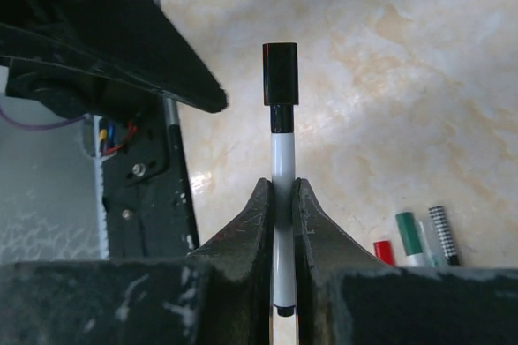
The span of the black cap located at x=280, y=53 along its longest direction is 22 mm.
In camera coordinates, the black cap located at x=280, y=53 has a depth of 140 mm.
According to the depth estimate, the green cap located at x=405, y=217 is 280 mm from the camera.
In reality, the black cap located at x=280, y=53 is 12 mm wide.
